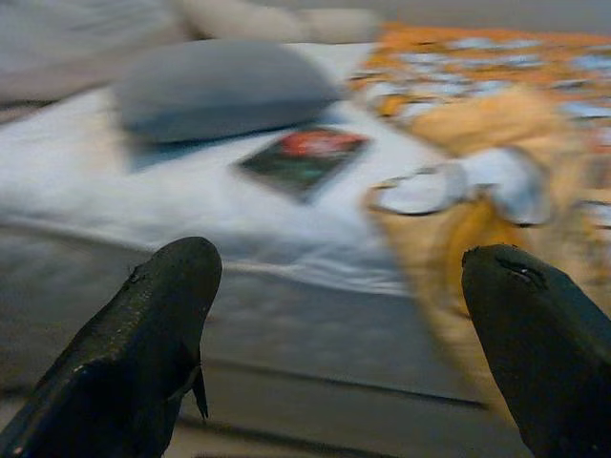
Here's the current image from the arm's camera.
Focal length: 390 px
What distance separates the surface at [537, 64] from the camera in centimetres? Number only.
103
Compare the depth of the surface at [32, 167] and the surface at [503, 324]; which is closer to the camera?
surface at [503, 324]
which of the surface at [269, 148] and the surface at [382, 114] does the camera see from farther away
surface at [382, 114]
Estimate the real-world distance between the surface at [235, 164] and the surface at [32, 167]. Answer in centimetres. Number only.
34
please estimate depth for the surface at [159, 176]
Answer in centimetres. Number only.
59
